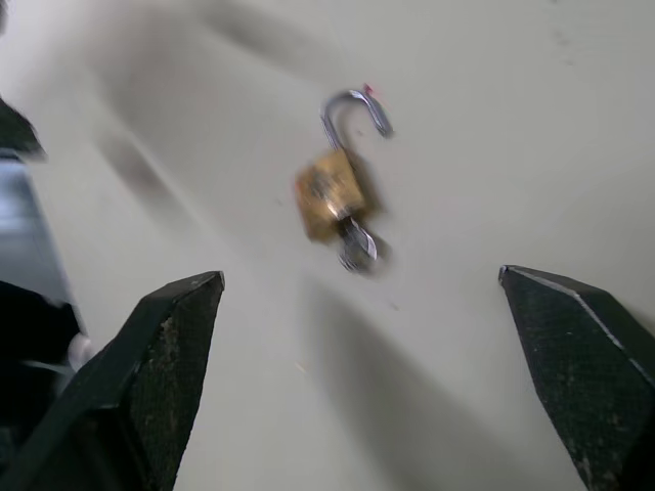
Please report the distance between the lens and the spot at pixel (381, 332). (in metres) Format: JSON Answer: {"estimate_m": 0.113}
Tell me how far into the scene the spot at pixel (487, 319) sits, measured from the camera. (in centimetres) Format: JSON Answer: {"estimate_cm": 9.9}
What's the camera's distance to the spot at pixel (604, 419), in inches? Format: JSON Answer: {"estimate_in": 2.5}
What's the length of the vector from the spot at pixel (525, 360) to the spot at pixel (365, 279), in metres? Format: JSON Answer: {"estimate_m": 0.046}
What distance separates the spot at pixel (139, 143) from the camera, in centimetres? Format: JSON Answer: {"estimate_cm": 20.2}
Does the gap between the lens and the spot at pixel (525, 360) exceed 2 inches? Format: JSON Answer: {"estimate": true}
